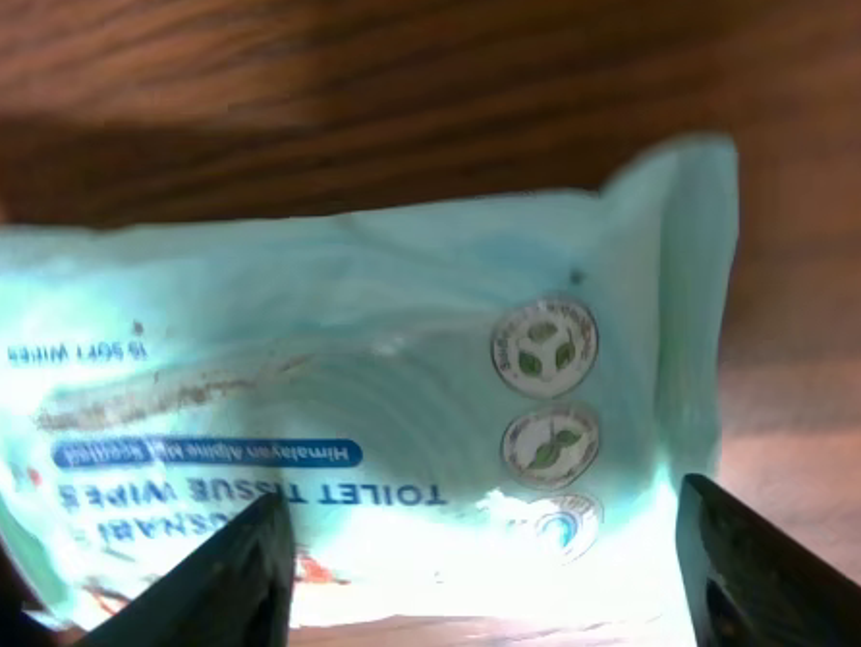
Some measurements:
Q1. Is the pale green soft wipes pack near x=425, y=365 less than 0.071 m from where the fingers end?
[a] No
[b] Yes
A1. b

